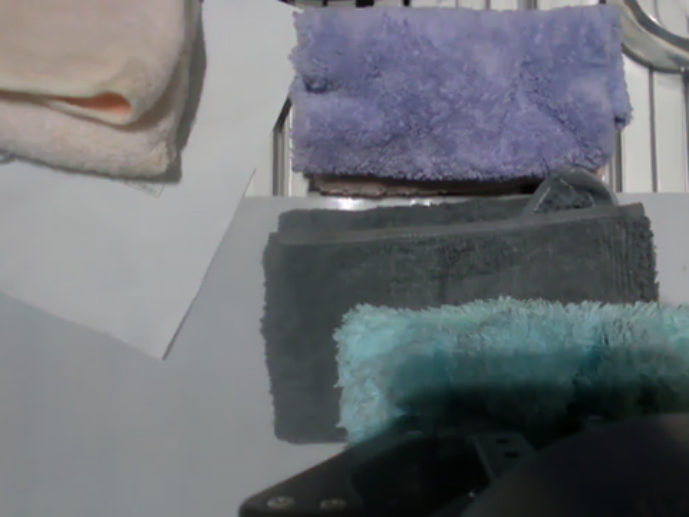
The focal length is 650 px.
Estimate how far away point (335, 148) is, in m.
0.305
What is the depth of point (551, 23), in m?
0.296
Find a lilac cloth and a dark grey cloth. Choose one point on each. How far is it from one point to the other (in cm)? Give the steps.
Lilac cloth: at (445, 94), depth ≈ 29.2 cm
Dark grey cloth: at (414, 257), depth ≈ 30.9 cm
Offset in the image plane ≈ 7.5 cm
Depth offset = 30.9 − 29.2 = 1.7 cm
Total distance = √(offset in the image plane² + depth offset²) = √(7.5² + 1.7²) = 7.7 cm
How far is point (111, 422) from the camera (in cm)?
34.9
